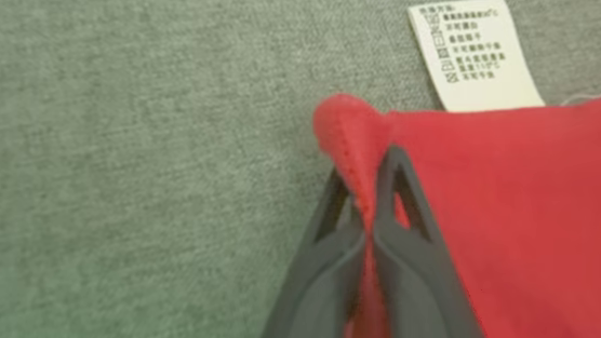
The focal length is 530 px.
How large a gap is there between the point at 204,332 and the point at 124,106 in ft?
0.15

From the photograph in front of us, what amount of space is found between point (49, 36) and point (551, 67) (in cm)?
11.7

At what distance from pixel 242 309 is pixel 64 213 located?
0.119ft

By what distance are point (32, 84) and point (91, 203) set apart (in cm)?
2.7

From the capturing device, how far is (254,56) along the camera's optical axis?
0.377ft

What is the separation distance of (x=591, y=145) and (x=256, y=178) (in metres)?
0.08

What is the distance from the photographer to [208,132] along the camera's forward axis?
0.11 metres

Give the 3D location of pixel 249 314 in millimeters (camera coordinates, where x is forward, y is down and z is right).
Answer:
(99, 27, -9)

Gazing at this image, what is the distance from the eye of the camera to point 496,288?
10.3 centimetres

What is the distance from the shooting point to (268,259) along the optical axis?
102mm

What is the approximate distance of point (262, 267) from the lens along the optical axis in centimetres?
10.2

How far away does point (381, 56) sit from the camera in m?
0.12

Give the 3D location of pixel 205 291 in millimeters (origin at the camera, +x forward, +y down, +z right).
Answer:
(99, 22, -17)

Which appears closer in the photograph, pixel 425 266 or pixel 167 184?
pixel 425 266

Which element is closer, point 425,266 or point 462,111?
point 425,266

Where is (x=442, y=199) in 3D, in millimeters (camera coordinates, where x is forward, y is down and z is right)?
(108, 6, 30)

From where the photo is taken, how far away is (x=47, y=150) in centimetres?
10.2

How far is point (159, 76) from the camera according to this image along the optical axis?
11.0 cm

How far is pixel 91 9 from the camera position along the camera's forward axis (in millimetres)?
113

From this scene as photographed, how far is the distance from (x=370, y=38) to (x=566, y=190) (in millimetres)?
58
